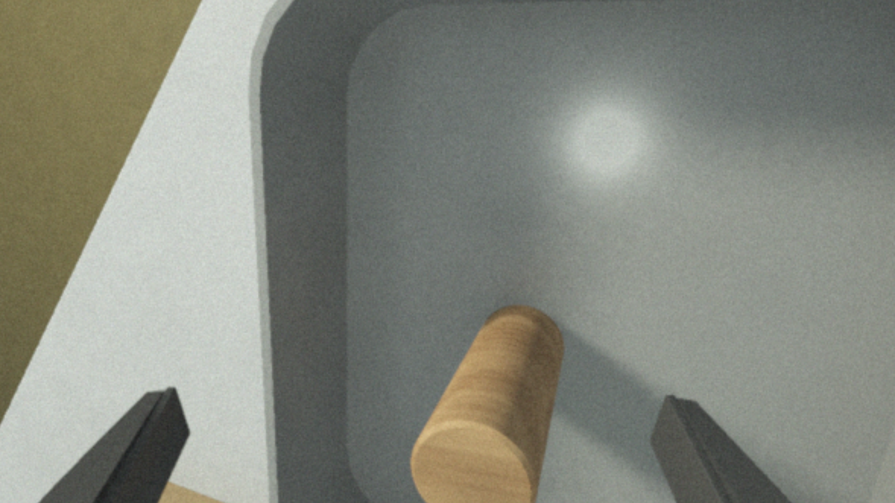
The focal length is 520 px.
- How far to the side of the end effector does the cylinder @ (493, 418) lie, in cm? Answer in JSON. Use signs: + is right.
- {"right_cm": 1.6}
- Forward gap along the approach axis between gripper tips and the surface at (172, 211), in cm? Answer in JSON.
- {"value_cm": 13.1}
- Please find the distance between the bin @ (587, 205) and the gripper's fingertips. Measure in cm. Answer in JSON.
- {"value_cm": 9.4}
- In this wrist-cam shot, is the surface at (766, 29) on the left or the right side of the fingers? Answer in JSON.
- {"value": "right"}
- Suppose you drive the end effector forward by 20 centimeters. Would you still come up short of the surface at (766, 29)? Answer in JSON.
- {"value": false}
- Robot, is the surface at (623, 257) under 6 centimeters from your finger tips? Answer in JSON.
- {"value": false}
